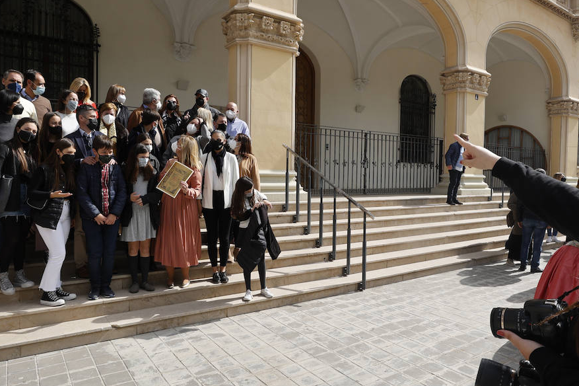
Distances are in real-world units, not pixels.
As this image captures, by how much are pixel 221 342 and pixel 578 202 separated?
11.8 feet

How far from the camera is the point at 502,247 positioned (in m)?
8.96

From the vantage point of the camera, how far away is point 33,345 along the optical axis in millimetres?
3920

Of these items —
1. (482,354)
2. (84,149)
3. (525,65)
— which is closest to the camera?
(482,354)

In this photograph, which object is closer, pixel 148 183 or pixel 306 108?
pixel 148 183

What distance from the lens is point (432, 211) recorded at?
31.6ft

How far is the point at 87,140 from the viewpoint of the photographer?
4.95 metres

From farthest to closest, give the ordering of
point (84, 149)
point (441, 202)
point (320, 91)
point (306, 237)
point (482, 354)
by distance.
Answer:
point (320, 91) → point (441, 202) → point (306, 237) → point (84, 149) → point (482, 354)

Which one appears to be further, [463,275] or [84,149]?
[463,275]

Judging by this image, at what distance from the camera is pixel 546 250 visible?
9457 mm

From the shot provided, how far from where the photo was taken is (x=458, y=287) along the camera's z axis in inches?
253

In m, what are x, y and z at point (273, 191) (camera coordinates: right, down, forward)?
(-0.27, -0.03, 7.62)

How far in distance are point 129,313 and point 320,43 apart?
37.1 ft

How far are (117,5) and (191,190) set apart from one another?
7.59 m

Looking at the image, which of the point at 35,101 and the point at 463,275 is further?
the point at 463,275

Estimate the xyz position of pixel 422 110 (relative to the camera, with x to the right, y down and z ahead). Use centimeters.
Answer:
(517, -320, 1673)

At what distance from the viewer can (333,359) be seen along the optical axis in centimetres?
387

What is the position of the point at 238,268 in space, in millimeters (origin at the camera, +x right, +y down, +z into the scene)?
(-682, 1010, 5904)

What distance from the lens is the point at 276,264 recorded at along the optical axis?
6.23 m

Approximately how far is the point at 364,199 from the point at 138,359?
20.0 feet

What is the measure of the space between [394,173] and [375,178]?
0.69m

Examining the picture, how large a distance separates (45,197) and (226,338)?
2.24 m

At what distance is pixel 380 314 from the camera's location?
5101 millimetres
